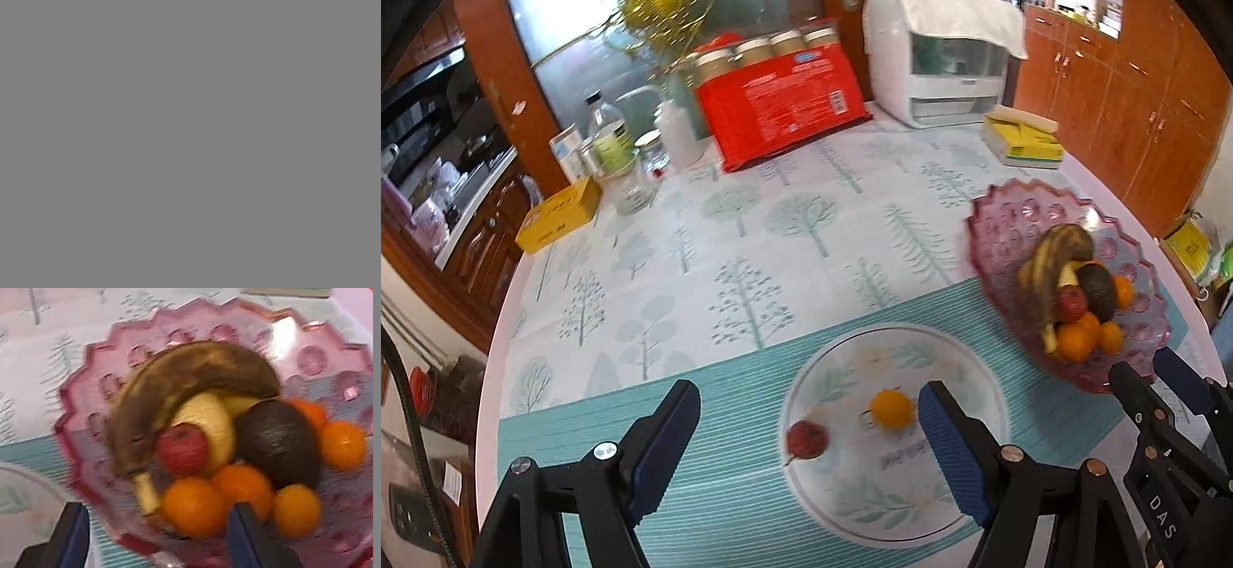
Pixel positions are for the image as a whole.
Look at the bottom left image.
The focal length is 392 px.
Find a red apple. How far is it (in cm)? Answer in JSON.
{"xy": [182, 450], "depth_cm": 22.2}
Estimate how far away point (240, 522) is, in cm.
10.7
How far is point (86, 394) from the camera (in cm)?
28.5
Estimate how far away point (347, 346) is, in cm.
32.6
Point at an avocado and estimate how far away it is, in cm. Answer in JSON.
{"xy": [281, 440], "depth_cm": 24.9}
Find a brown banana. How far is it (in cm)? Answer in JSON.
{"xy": [189, 370], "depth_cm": 24.1}
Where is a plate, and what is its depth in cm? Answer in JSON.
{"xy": [3, 482], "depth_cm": 30.0}
